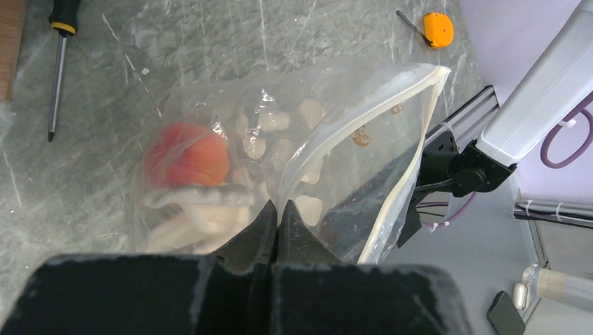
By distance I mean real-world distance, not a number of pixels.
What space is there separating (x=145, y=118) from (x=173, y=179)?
0.226 ft

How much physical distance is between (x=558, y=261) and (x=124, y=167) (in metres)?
1.021

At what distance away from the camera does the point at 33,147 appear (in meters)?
0.263

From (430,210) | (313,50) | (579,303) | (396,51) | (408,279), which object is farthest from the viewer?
(579,303)

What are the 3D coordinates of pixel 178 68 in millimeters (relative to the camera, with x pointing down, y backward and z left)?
(-109, -323, 126)

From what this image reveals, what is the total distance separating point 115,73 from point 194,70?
7.8 centimetres

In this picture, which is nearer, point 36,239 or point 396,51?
point 36,239

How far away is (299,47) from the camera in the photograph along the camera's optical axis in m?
0.399

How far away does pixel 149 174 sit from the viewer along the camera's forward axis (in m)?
0.310

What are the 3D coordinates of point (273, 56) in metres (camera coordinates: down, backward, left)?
(-0.142, -0.380, 0.028)

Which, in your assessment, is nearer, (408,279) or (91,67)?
(408,279)

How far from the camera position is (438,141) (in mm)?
538

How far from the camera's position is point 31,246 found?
0.862 ft

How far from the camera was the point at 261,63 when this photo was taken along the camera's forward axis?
14.66 inches

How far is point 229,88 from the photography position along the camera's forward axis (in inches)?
13.76

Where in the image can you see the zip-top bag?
(336, 125)

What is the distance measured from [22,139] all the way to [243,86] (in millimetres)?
213

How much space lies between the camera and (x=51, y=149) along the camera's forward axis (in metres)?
0.269
